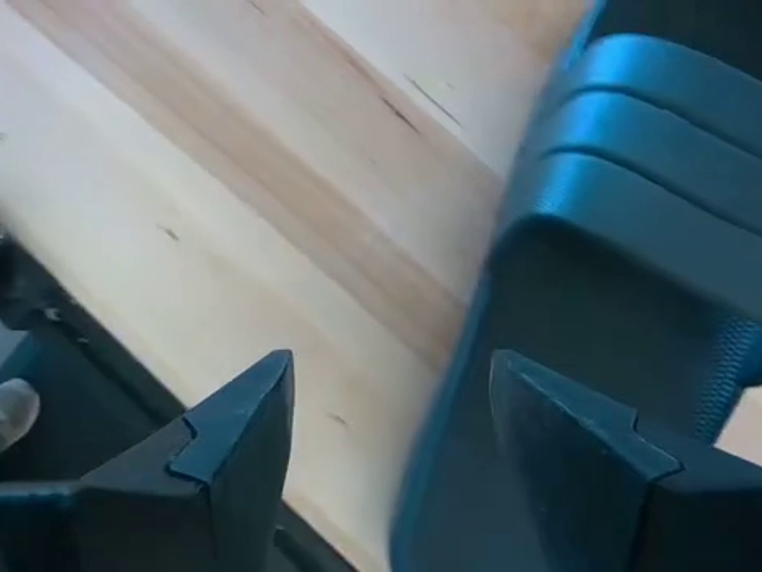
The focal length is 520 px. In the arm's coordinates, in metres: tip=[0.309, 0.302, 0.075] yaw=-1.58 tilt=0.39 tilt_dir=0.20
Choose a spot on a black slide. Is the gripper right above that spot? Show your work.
Black slide: pixel (661, 272)
Where the gripper would land: (404, 341)
Gap right in the image ~ 0.061 m
Gap up in the image ~ 0.023 m
Image right, in the arm's axes = (cos(yaw), sin(yaw)) = (cos(-1.58), sin(-1.58)) = (-0.009, -1.000)
Image up, in the arm's axes = (-sin(yaw), cos(yaw)) = (1.000, -0.009)
Move = gap right * image right + gap up * image up = 0.061 * (-0.009, -1.000) + 0.023 * (1.000, -0.009) = (0.022, -0.061) m
Target = tip + move = (0.309, 0.302) + (0.022, -0.061) = (0.331, 0.241) m
Length of the move = sqrt(0.022**2 + (-0.061)**2) = 0.065 m
Lined up (within 0.02 m)? 0.065 >= 0.02, so no
